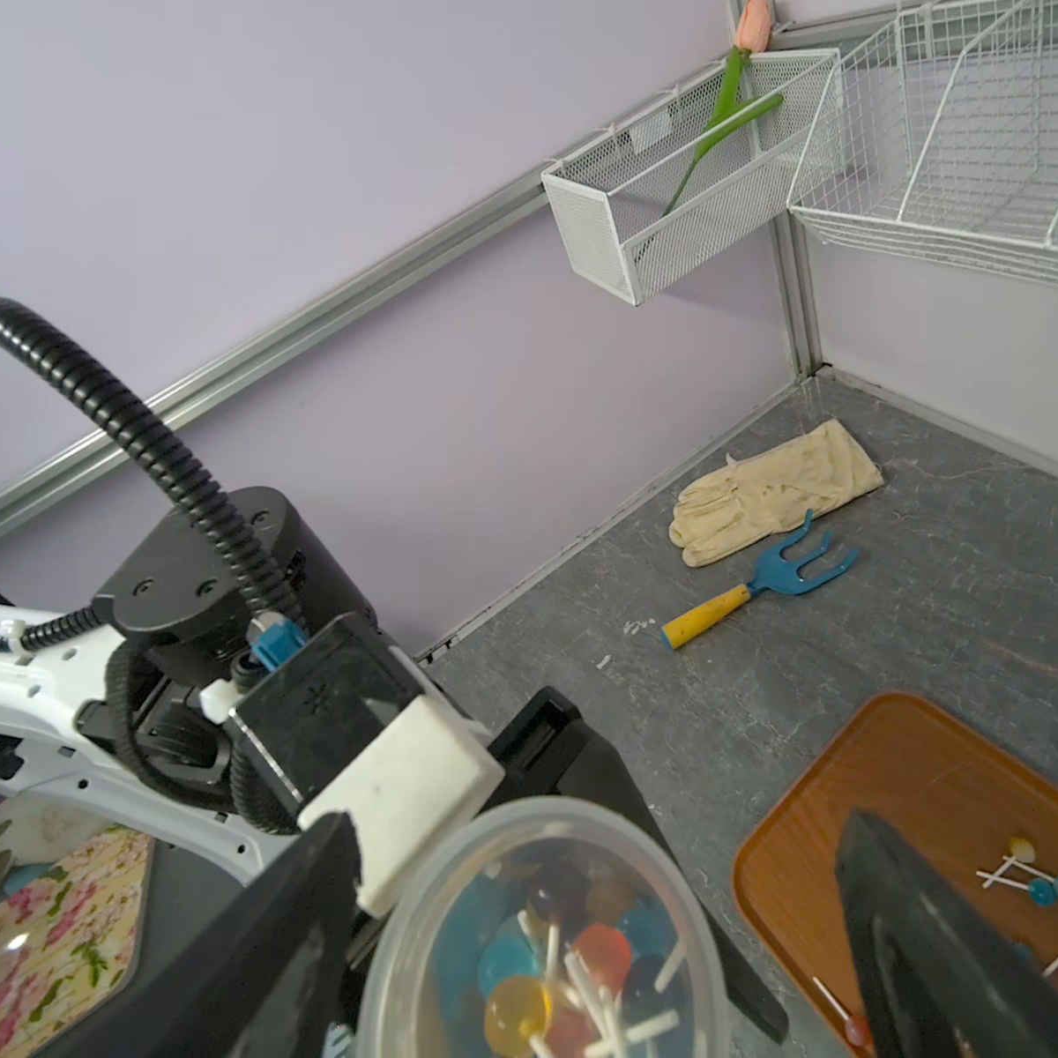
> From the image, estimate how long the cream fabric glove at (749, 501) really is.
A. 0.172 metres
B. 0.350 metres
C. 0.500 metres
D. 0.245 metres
D
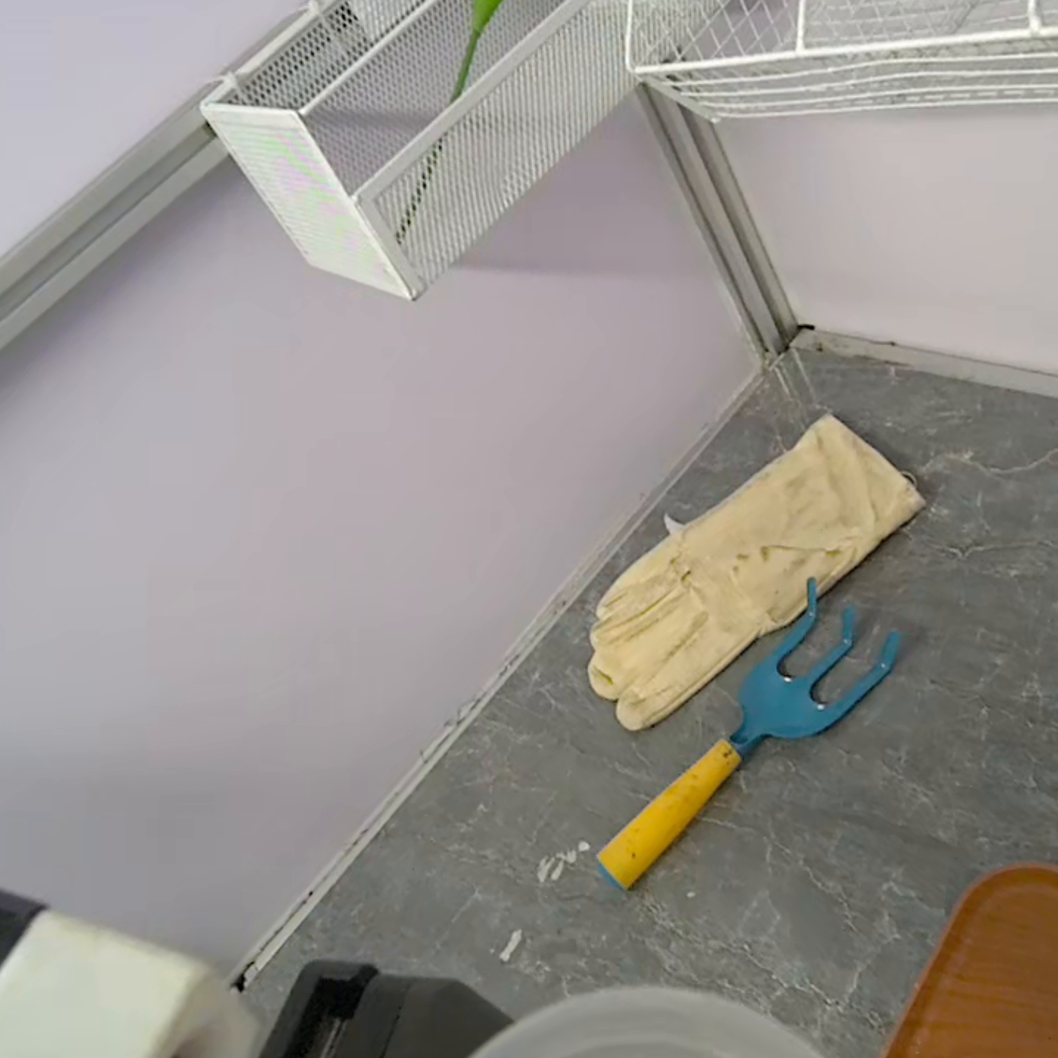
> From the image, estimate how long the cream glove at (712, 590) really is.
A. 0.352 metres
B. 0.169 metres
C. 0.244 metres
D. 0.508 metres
C
